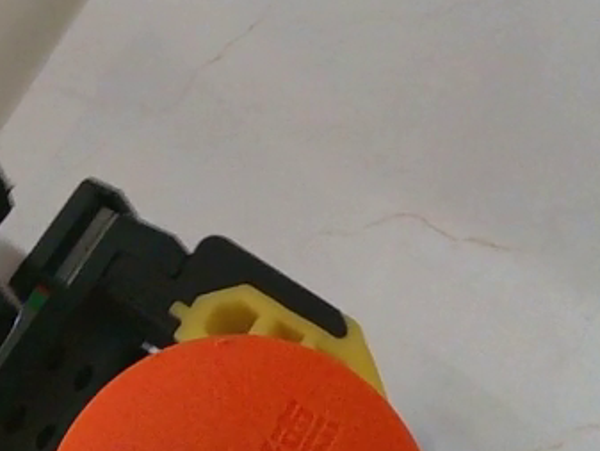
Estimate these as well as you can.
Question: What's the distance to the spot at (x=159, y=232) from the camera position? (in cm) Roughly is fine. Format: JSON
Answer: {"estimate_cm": 16}

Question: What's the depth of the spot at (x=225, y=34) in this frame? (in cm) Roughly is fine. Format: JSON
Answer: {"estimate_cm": 56}

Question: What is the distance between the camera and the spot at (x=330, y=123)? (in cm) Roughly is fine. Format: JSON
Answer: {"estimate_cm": 49}

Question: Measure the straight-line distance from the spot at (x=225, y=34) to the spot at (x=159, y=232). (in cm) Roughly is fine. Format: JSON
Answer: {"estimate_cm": 43}

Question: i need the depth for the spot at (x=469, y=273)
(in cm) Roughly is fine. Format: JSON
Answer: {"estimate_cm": 40}

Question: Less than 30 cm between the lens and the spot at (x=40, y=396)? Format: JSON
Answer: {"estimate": true}

